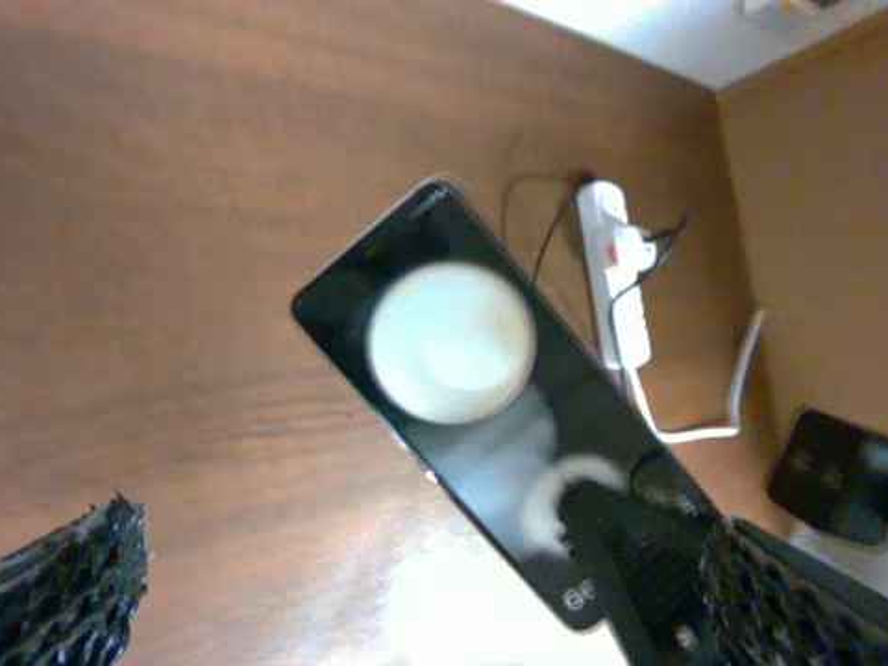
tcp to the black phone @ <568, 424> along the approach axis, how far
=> Around 4.0 in.
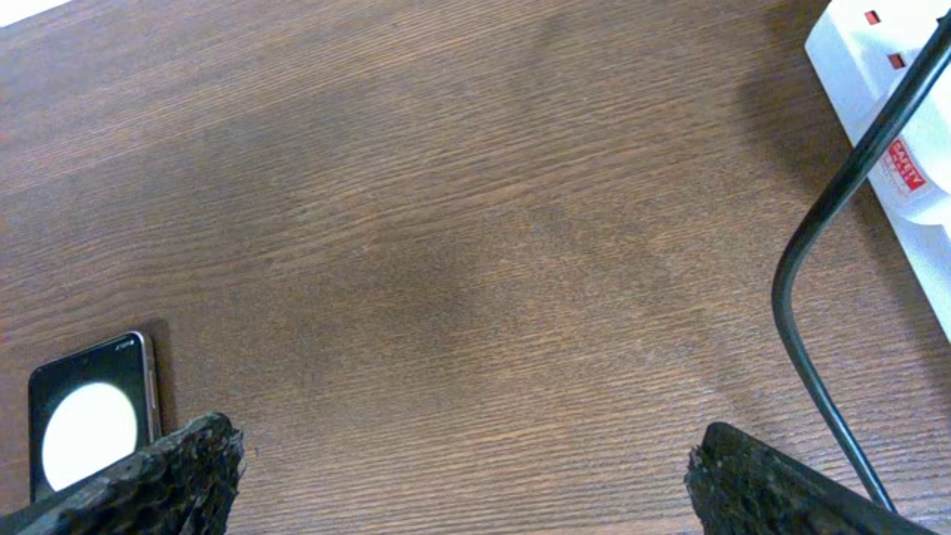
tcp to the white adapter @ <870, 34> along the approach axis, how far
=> Around 5.6 in.
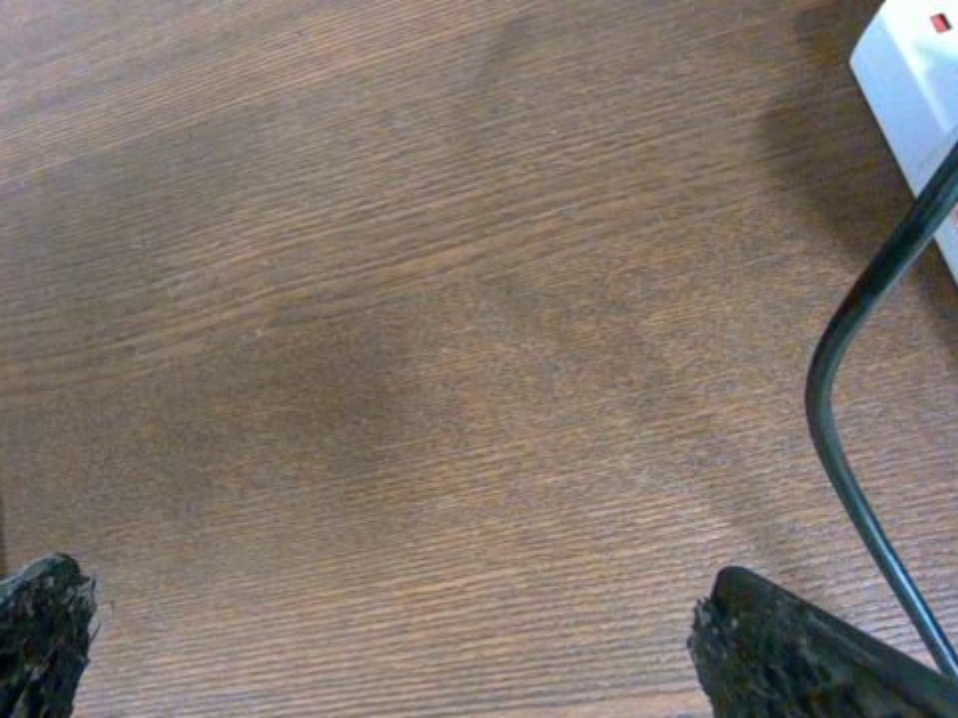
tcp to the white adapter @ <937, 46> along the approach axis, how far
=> Around 5.6 in.
